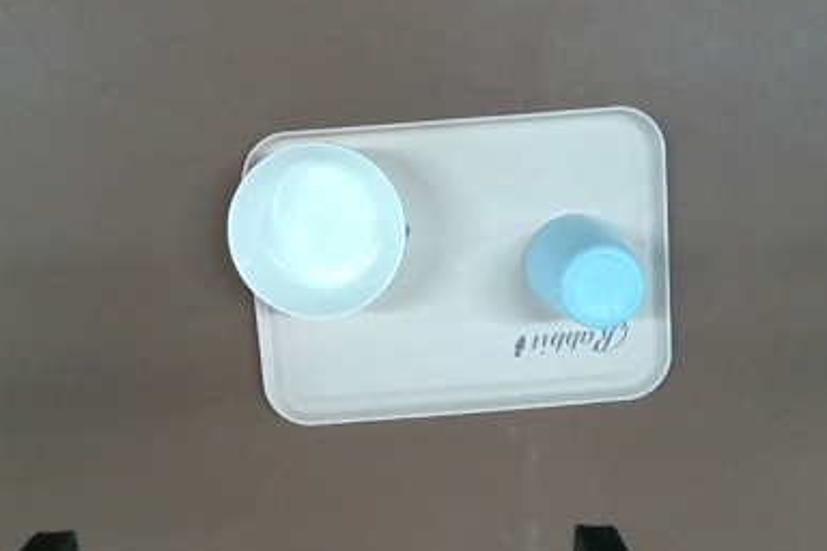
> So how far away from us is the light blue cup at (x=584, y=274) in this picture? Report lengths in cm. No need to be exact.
53 centimeters or so.
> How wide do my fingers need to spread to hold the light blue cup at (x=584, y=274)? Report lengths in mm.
About 63 millimeters.
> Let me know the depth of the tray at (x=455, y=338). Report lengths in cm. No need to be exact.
Close to 62 centimeters.
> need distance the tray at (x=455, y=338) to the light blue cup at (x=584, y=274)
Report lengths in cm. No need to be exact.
Just about 13 centimeters.
